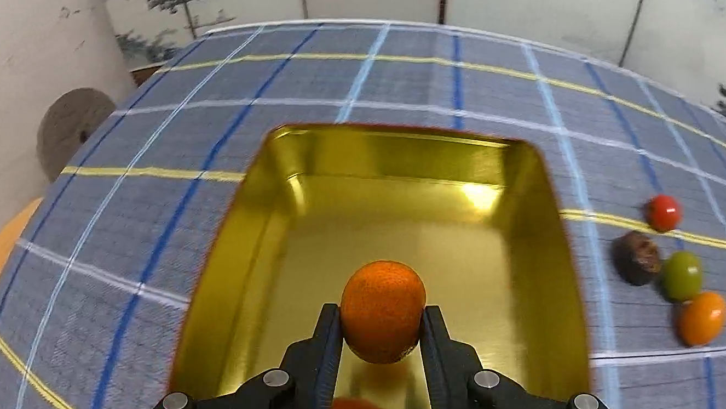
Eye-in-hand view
In pixel coordinates where y counts downward from the top row, which of the red tomato at pixel (665, 212) or the round orange tangerine at pixel (385, 296) has the smaller y value?
Answer: The red tomato.
Lowering the maximum range of a depth filter until one of the red tomato at pixel (665, 212) or the round orange tangerine at pixel (385, 296) is dropped, which goes first?
Answer: The red tomato.
When painting this scene from back to front, would the round orange tangerine at pixel (385, 296) be painted after the red tomato at pixel (665, 212)?
Answer: Yes.
From the viewpoint of someone facing the lens, which side is the red tomato at pixel (665, 212) on when compared to the round orange tangerine at pixel (385, 296), right or left?
Answer: Left.
Which would a vertical shutter slit moving right-to-left across the frame expose first, the red tomato at pixel (665, 212) or the round orange tangerine at pixel (385, 296)?
Answer: The red tomato.
